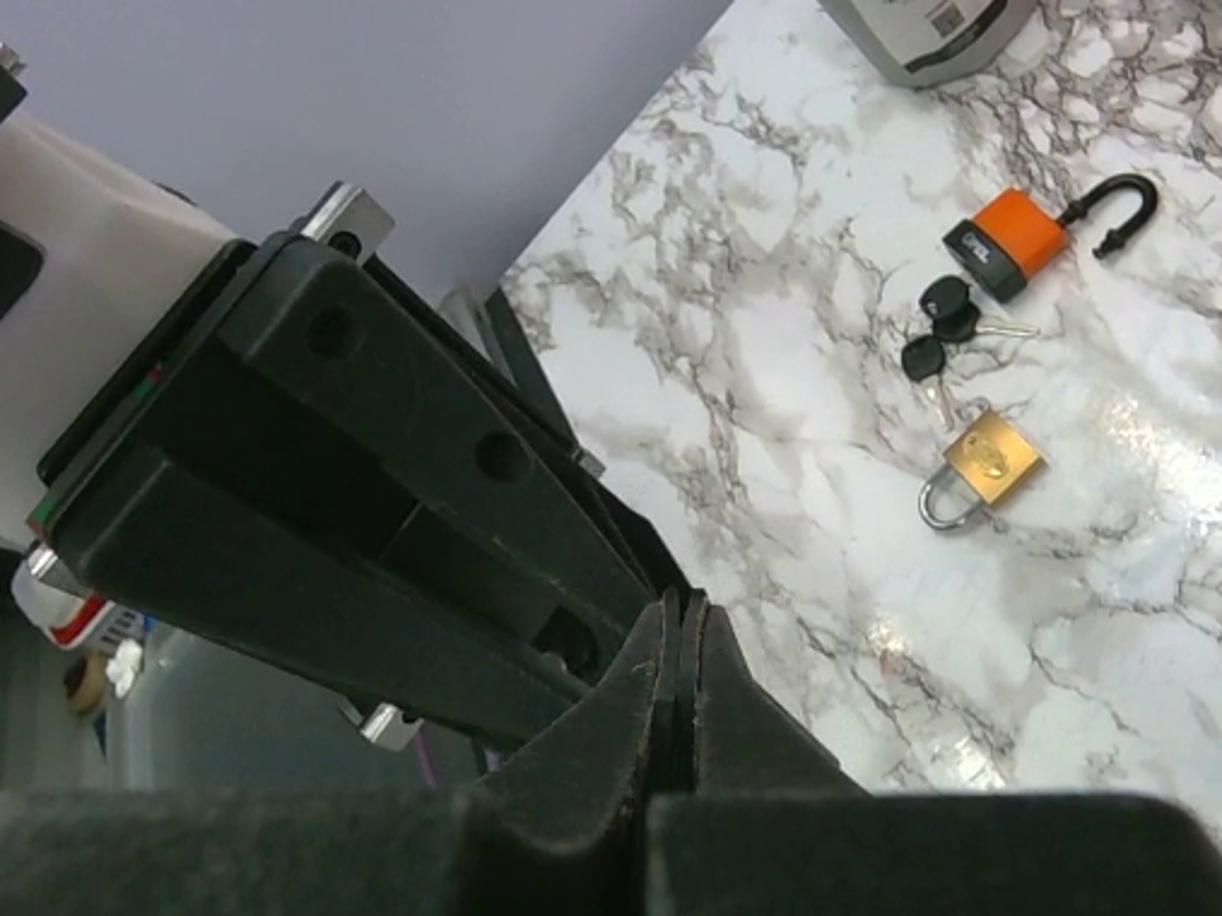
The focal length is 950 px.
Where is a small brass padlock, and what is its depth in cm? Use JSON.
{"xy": [989, 456], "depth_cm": 42.3}
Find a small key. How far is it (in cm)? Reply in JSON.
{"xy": [924, 357], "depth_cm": 47.1}
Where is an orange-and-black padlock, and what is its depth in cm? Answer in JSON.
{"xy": [1008, 239], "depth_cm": 44.2}
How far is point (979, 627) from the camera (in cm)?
41.2
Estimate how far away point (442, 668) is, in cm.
15.8
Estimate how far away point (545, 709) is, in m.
0.162
